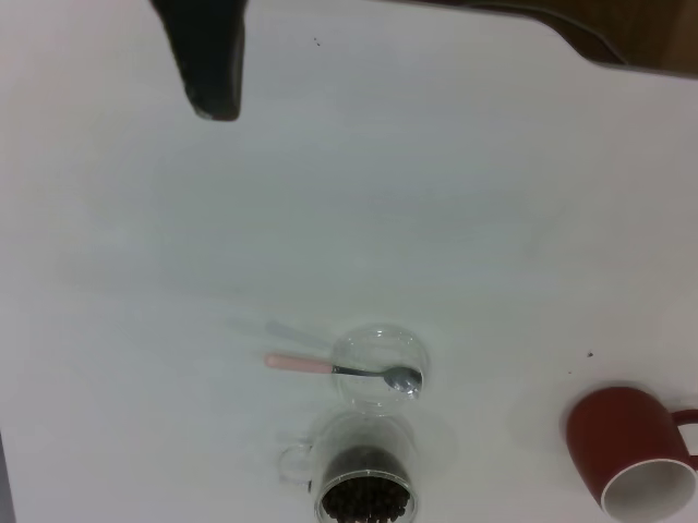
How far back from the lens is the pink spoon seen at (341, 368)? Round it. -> That's 57 centimetres.
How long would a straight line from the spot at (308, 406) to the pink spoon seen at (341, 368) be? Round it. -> Approximately 5 centimetres.
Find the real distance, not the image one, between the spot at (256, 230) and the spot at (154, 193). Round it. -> Best guess: 8 centimetres.
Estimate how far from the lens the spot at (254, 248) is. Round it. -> I'd say 52 centimetres.
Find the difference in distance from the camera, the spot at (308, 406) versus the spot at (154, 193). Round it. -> It's 10 centimetres deeper.
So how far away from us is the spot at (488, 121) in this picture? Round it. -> 47 centimetres.
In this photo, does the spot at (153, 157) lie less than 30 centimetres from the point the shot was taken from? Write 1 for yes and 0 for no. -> 0
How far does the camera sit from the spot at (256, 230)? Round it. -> The camera is 51 centimetres from the spot at (256, 230).
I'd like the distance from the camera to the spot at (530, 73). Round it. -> I'd say 46 centimetres.
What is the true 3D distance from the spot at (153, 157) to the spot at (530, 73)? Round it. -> Around 27 centimetres.
